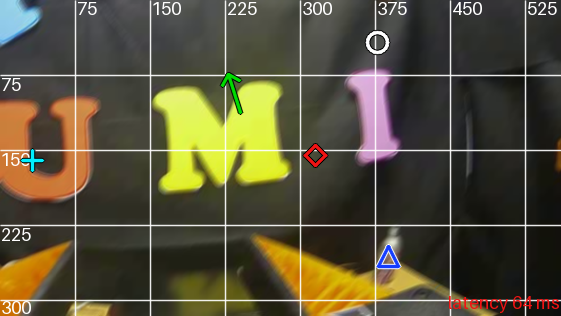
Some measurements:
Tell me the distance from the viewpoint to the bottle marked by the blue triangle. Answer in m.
around 0.765 metres
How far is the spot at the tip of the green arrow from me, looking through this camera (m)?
around 0.833 metres
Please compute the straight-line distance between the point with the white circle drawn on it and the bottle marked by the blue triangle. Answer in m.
around 0.663 metres
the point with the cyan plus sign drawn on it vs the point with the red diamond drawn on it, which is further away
the point with the red diamond drawn on it
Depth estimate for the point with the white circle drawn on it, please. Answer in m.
around 0.939 metres
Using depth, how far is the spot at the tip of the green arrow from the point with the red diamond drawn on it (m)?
around 0.331 metres
